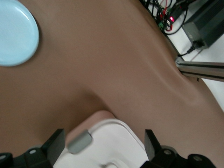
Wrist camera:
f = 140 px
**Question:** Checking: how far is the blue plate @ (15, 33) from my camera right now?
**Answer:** Along the camera's viewing axis, the blue plate @ (15, 33) is 384 millimeters out.

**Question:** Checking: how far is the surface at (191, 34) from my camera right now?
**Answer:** Along the camera's viewing axis, the surface at (191, 34) is 488 millimeters out.

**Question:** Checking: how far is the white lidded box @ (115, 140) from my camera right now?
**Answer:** Along the camera's viewing axis, the white lidded box @ (115, 140) is 357 millimeters out.

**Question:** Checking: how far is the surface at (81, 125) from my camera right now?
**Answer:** Along the camera's viewing axis, the surface at (81, 125) is 453 millimeters out.

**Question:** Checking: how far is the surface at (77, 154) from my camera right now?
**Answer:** Along the camera's viewing axis, the surface at (77, 154) is 336 millimeters out.

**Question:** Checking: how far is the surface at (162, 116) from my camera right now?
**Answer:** Along the camera's viewing axis, the surface at (162, 116) is 557 millimeters out.

